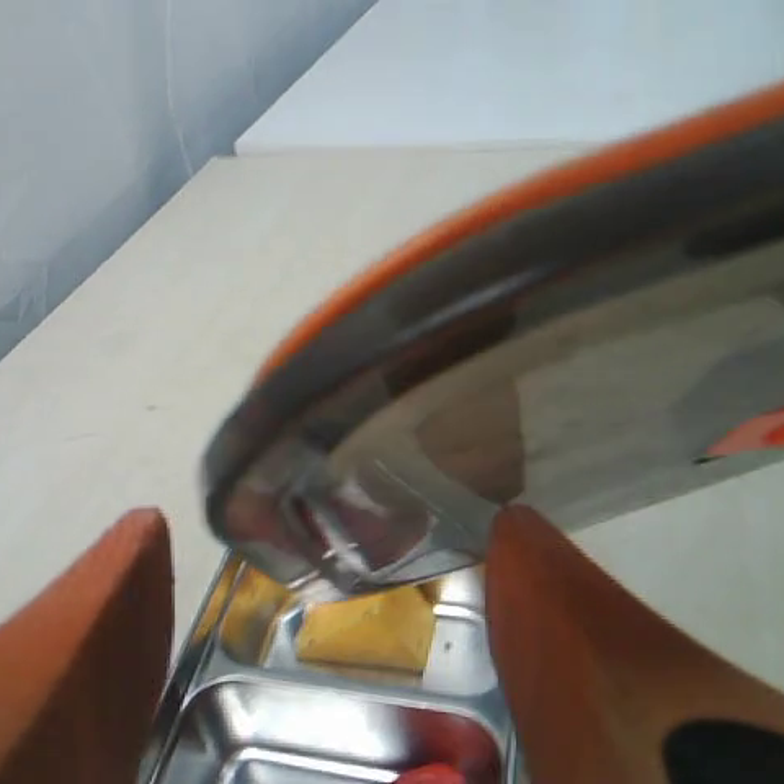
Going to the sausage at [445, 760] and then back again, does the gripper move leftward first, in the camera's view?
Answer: No.
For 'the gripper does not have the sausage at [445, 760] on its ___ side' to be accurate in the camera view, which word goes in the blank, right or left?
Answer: Left.
